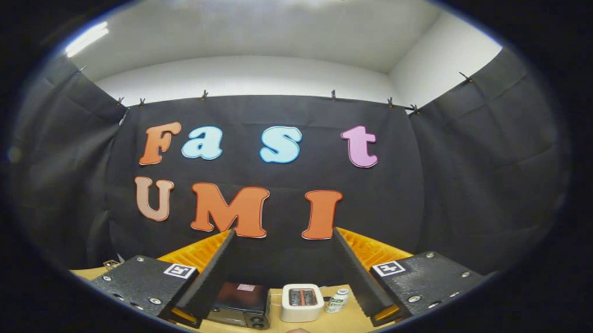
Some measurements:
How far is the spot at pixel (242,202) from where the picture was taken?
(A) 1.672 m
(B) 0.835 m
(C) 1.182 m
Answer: B
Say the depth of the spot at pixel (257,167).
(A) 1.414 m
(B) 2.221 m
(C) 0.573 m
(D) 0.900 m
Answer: D
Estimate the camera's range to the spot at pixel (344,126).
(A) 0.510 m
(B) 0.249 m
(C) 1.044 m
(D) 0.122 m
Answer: C
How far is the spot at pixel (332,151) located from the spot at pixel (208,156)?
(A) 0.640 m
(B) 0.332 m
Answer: A
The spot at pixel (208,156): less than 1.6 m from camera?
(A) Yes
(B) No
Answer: A
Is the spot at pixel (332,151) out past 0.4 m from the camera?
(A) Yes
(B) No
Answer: A
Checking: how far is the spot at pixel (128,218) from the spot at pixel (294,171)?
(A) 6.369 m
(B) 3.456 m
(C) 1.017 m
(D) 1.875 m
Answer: C
